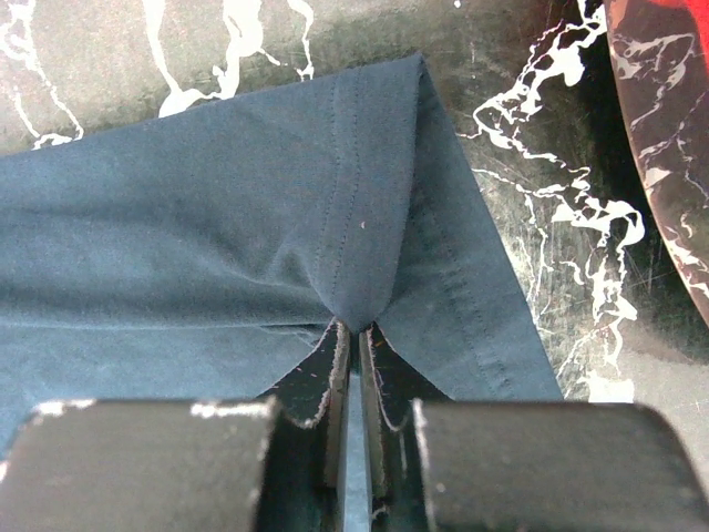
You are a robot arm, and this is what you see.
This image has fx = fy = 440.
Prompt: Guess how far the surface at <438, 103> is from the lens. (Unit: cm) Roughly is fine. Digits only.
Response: 13

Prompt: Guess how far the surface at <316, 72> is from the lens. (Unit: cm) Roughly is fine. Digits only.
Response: 13

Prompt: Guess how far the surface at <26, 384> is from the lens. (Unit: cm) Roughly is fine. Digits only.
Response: 17

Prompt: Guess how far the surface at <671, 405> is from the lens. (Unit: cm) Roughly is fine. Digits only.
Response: 16

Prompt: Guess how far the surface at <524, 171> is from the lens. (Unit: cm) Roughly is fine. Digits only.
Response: 14

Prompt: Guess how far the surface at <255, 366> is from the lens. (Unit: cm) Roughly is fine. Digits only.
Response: 17

